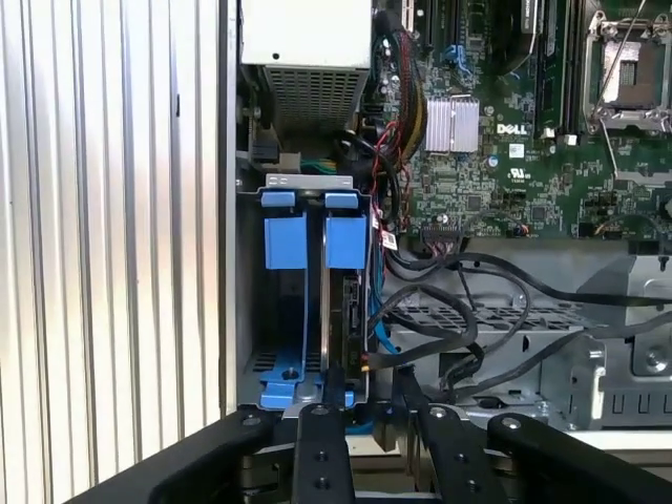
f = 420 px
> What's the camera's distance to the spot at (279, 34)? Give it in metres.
Looking through the camera, the spot at (279, 34) is about 0.196m away.
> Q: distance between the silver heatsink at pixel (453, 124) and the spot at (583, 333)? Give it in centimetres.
Straight-line distance, the silver heatsink at pixel (453, 124) to the spot at (583, 333): 19.3cm.
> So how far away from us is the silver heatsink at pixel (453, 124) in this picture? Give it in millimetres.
The silver heatsink at pixel (453, 124) lies at roughly 348mm from the camera.
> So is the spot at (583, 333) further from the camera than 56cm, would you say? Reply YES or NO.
NO
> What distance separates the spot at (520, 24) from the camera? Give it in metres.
The spot at (520, 24) is at a depth of 0.284m.
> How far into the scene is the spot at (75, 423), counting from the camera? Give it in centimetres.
The camera is separated from the spot at (75, 423) by 34.9cm.
